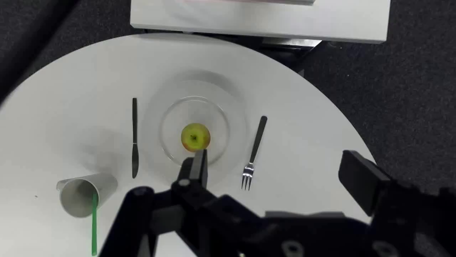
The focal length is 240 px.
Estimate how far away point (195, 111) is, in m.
0.601
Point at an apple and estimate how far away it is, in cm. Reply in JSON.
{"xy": [195, 135], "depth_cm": 53.9}
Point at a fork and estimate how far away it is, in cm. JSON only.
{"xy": [249, 169], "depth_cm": 60.8}
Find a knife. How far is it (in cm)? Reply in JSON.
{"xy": [135, 155], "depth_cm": 62.0}
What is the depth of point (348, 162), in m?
0.148
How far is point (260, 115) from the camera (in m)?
0.606
